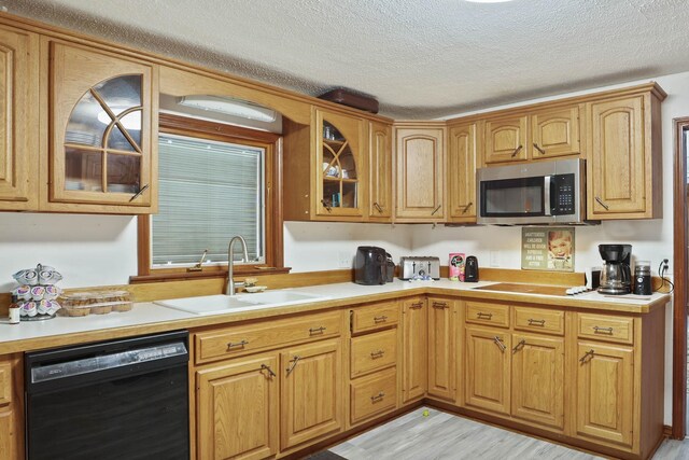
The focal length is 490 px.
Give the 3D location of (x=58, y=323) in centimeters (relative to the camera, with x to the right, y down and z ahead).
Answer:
(-119, 39, 202)

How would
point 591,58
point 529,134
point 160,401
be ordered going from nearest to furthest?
point 160,401
point 591,58
point 529,134

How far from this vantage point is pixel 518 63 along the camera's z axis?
2824mm

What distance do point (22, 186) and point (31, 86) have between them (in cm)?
42

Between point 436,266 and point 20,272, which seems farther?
point 436,266

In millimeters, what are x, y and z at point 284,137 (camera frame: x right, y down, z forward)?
(-407, -630, 3307)

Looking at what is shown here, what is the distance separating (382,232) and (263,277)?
1.28 metres

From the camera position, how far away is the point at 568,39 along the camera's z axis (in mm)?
2484

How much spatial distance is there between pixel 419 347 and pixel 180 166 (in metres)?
1.98

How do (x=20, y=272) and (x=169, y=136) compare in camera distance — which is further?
(x=169, y=136)

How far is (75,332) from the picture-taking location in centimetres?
185

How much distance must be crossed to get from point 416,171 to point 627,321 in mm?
1735

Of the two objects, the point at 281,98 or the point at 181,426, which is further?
the point at 281,98

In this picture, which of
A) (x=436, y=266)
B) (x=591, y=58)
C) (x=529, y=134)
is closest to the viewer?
(x=591, y=58)

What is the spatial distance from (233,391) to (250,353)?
7.5 inches

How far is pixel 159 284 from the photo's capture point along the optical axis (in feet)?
8.80

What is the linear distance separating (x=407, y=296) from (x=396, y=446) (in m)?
0.94

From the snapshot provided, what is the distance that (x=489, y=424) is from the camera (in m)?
3.16

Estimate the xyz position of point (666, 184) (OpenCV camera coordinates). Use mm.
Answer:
(2003, -281, 3018)

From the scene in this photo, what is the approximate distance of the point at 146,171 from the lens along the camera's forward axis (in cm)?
233

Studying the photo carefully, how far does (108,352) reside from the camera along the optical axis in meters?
1.92

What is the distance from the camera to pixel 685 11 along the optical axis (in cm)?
218

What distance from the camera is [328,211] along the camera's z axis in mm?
3201
